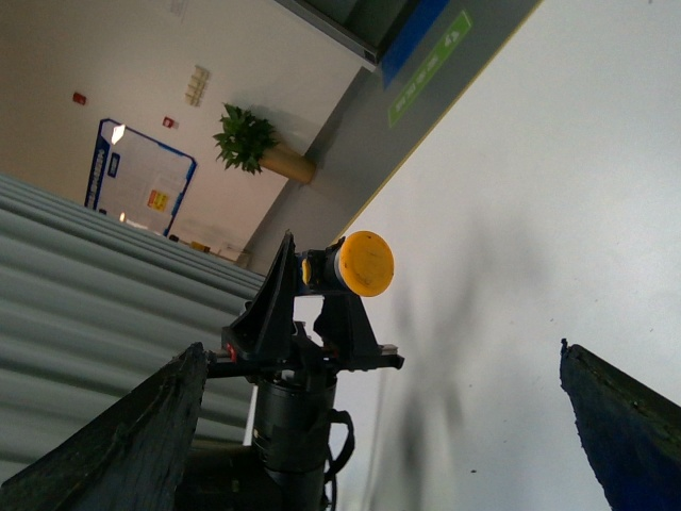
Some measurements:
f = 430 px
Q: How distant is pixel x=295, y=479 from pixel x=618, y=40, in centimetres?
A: 41.3 cm
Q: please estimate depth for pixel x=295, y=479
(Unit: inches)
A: 11.2 in
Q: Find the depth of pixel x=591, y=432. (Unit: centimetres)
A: 8.7 cm
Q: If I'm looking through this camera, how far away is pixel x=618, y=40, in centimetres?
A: 33.5 cm
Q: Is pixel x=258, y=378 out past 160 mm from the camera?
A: yes
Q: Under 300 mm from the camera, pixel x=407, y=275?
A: no
